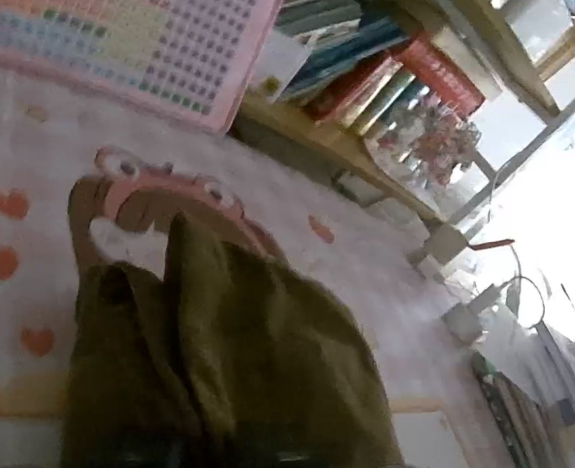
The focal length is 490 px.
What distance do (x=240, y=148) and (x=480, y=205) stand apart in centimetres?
44.2

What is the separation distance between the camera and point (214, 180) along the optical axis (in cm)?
42.5

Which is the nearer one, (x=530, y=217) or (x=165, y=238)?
(x=165, y=238)

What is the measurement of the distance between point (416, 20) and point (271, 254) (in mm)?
457

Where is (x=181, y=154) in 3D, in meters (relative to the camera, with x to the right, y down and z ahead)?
(-0.090, -0.070, 0.418)

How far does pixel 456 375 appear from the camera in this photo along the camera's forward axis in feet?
1.695

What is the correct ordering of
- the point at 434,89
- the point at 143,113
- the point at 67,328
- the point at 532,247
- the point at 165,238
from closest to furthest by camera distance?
1. the point at 67,328
2. the point at 165,238
3. the point at 143,113
4. the point at 434,89
5. the point at 532,247

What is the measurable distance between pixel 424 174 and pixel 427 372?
0.394 meters

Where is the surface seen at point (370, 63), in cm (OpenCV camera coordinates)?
(11.5, -22.8, 62.6)

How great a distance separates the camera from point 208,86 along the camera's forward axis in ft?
1.541

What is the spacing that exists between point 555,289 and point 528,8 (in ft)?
4.552

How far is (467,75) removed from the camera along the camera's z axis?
2.290ft

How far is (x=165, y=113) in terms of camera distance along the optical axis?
44.9 cm

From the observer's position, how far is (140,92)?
42.4 cm

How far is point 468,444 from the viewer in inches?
16.70

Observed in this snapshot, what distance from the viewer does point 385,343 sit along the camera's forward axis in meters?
0.435

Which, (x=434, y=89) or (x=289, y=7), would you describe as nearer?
(x=289, y=7)
